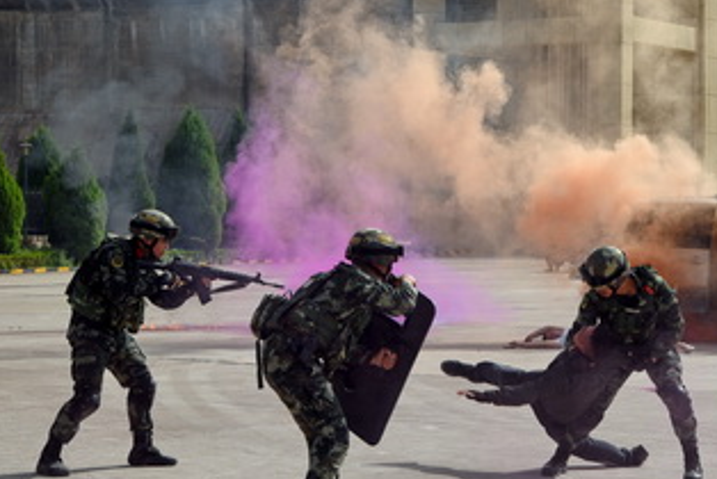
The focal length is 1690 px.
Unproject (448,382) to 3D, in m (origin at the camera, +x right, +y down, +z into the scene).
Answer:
(0.84, 1.33, 15.81)

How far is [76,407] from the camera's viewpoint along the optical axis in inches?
410

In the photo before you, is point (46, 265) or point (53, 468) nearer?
point (53, 468)

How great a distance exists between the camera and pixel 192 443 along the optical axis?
11.8 meters

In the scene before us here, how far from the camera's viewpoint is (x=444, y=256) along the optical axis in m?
30.6

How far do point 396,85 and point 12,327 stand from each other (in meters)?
6.32

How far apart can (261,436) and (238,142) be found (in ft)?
144

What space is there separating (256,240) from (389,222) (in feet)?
6.55

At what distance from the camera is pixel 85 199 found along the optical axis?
1894 inches

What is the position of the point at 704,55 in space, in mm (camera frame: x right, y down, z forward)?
(8288, -4406, 40210)

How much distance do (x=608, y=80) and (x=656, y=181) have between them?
14.4 meters

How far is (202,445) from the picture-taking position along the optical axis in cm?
1166

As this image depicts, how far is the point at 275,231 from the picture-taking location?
24645 mm

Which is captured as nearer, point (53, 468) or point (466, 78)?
point (53, 468)

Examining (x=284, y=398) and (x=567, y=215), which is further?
(x=567, y=215)

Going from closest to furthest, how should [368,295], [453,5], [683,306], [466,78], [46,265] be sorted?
[368,295], [683,306], [466,78], [46,265], [453,5]

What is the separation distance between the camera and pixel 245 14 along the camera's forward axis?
78.4 meters

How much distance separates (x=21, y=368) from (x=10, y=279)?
76.4 ft

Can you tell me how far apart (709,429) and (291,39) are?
208 ft

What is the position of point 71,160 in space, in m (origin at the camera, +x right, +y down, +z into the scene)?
(-8.11, -2.24, 48.49)

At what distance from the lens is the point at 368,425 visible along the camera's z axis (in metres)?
8.71

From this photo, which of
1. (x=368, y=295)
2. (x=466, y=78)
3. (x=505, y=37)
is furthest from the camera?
(x=505, y=37)

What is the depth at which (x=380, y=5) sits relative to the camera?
235 feet
